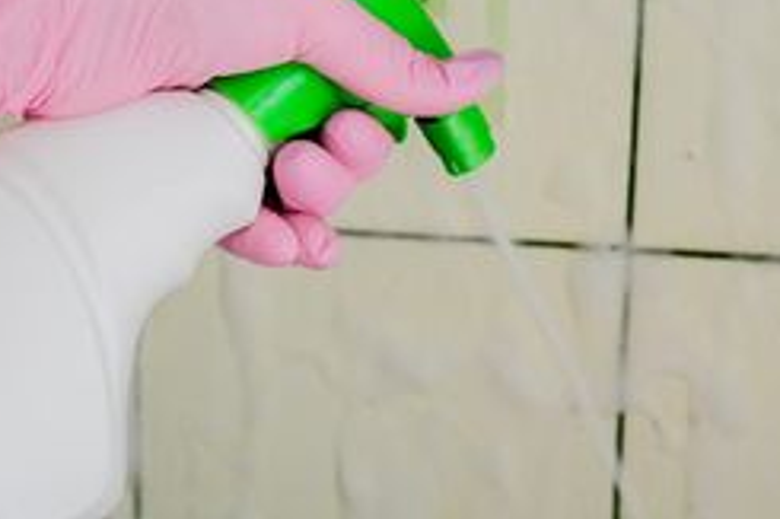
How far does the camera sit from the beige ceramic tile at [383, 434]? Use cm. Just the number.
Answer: 105.4
